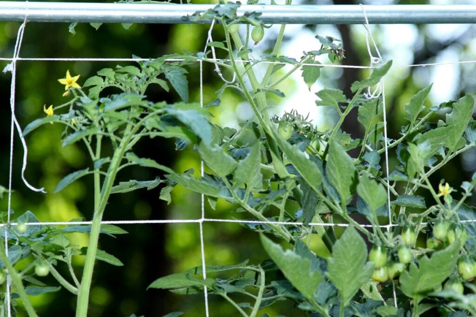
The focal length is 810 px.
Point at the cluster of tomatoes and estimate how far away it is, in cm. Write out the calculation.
Position in the image: (433, 242)
Edges: (368, 258), (472, 257)
Span in the image = √((472 - 368)² + (258 - 257)²) = 104 px
Actual span ≈ 11.6 cm
Distance = focal length × actual span / span in the image = 810 × 11.6 / 104 = 90.3 cm
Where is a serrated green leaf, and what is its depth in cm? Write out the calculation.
Position in the image: (349, 264)
Edges: (345, 305), (351, 226)
Span in the image = √((351 - 345)² + (305 - 226)²) = 79 px
Actual span ≈ 8.1 cm
Distance = focal length × actual span / span in the image = 810 × 8.1 / 79 = 83.1 cm
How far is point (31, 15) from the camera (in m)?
0.99
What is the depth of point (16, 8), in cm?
99.2
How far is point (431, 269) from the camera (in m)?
0.84
